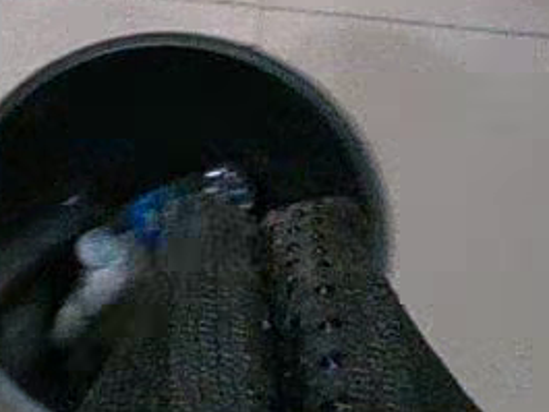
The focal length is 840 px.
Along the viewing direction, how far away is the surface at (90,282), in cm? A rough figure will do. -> 59 centimeters
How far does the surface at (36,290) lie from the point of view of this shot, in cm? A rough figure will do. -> 55 centimeters
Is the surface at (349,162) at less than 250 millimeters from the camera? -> nope
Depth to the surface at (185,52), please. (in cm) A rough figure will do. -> 51 centimeters
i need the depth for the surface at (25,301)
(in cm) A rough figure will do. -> 54 centimeters
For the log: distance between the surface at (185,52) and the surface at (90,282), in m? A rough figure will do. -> 0.18 meters
